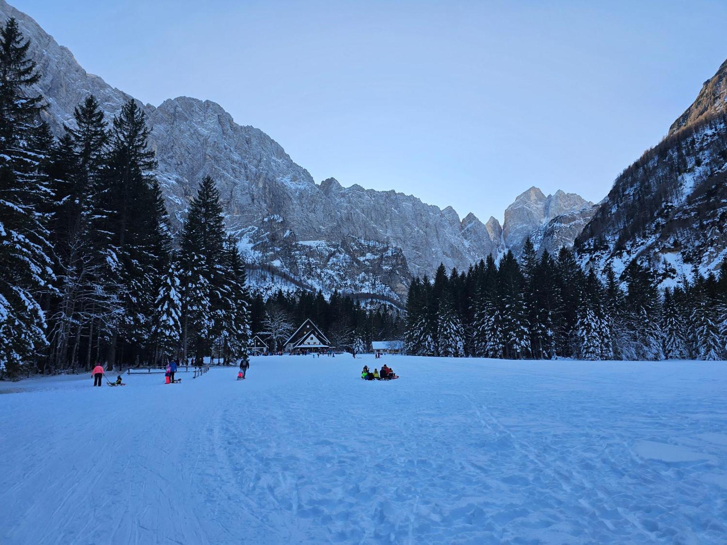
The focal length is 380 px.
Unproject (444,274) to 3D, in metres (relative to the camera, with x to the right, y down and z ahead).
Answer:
(16.96, 0.49, 78.31)

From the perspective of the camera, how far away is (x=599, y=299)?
5269 centimetres

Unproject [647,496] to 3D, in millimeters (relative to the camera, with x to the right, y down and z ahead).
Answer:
(3605, 2848, 4766)

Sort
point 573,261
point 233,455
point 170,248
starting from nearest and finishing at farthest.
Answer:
point 233,455
point 170,248
point 573,261

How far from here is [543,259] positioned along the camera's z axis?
61.9 m

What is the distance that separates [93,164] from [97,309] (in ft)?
36.0

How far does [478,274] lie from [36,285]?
62954 millimetres

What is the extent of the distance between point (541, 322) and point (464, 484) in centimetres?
5349

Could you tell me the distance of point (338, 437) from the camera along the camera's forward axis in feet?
28.4

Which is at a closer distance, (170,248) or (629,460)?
(629,460)

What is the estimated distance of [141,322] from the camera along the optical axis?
3083 centimetres

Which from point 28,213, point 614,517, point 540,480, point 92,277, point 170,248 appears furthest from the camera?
point 170,248

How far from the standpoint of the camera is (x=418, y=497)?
5.17 m

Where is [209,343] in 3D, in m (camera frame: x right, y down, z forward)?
(-15.96, 7.38, 38.97)

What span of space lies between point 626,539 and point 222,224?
4262 centimetres

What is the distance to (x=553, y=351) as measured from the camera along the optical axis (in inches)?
2199

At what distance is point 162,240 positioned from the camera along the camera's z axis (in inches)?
1519

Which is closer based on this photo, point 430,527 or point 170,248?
point 430,527

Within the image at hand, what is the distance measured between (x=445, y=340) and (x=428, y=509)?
58.6 metres

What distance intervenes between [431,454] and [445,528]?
2821 millimetres

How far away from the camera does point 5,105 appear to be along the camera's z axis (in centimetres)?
1923

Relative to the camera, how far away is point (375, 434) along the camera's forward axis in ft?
28.9

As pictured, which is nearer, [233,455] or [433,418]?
[233,455]
